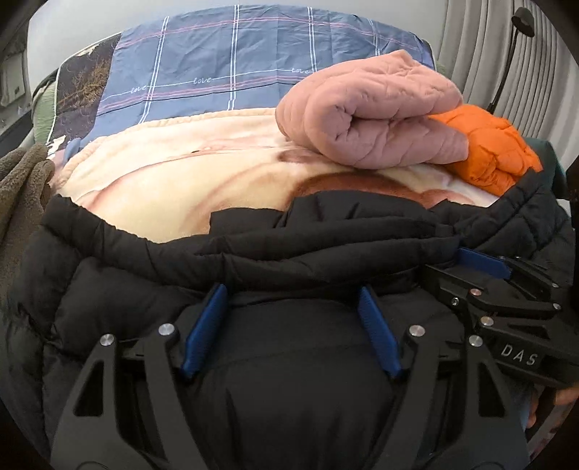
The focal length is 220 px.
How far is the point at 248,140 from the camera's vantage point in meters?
0.421

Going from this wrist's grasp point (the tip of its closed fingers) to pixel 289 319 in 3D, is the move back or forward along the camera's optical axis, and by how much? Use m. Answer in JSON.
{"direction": "back", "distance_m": 0.033}

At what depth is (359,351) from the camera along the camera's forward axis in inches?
3.05

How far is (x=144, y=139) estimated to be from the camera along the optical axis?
0.401 m

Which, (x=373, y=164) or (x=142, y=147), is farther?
(x=142, y=147)

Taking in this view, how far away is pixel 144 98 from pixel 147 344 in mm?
845

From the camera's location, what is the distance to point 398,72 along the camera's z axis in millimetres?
180

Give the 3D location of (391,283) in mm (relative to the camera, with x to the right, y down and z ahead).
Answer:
(57, 28, 113)

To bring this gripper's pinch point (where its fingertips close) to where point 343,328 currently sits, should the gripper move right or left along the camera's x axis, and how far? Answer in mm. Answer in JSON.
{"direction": "right", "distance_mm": 24}

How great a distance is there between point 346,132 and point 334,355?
18.3 cm

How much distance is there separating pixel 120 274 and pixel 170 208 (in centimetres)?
8.3

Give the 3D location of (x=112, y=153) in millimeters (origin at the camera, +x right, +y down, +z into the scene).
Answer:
(-397, -179, 360)

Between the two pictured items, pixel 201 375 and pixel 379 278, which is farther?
pixel 379 278

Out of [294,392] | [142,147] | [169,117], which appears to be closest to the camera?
[294,392]

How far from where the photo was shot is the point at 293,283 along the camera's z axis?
0.353 feet

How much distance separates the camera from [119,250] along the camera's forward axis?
0.105m

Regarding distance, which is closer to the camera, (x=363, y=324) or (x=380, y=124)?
(x=363, y=324)

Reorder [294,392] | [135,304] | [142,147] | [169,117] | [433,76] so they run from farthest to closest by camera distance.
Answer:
[169,117]
[142,147]
[433,76]
[135,304]
[294,392]

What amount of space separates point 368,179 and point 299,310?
0.164 m

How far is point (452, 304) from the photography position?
0.088 m

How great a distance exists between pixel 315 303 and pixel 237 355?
4.8 cm

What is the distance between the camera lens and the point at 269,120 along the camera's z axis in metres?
0.469

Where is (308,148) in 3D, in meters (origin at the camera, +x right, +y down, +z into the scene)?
(0.024, -0.103, 0.257)

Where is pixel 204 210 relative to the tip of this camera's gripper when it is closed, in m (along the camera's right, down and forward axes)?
(-0.069, -0.053, 0.043)

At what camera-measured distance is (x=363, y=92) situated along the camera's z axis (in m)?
0.161

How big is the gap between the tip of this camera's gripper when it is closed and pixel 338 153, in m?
0.143

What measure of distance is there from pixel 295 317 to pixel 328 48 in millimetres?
984
